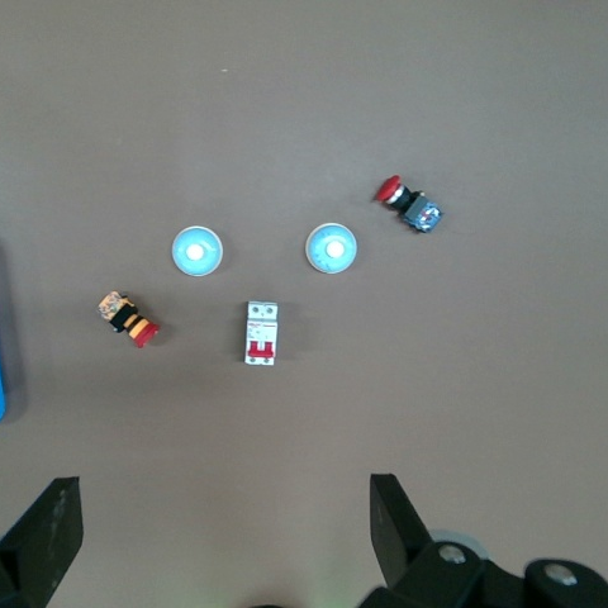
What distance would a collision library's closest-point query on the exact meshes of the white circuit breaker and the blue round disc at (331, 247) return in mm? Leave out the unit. 67
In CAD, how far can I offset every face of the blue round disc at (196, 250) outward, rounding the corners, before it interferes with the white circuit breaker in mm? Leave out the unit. 62
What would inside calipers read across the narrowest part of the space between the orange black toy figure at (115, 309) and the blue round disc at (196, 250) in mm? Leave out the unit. 76
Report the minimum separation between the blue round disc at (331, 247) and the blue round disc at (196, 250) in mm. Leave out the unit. 104
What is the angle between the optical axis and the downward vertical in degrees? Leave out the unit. 11
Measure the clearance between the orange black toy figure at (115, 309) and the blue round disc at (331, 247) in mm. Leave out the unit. 210
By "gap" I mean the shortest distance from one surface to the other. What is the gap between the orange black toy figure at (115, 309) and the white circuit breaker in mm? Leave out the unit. 117
